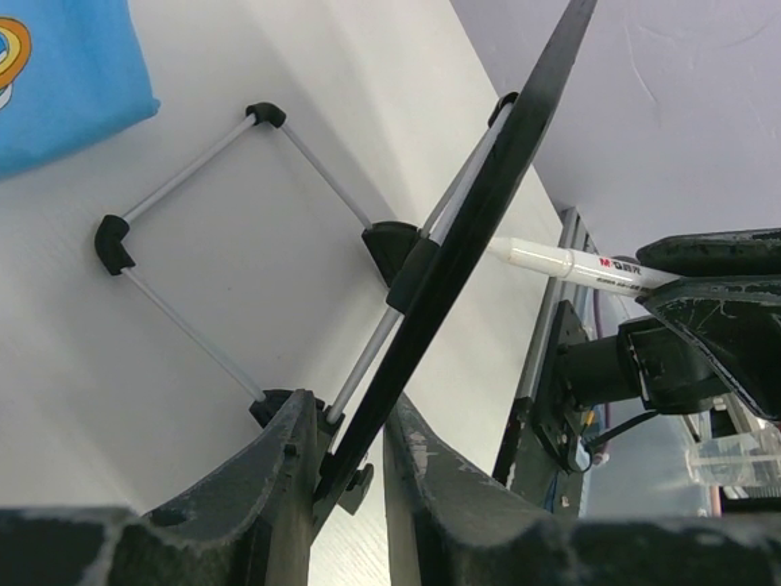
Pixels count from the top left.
Query: What's the approach-axis offset to the white marker from the fingertips?
Options: 42 mm | 10 mm | 26 mm | 16 mm
Result: 42 mm
Query: Should the end effector go left or right so it's aligned with the white marker?
Options: right | left
Result: right
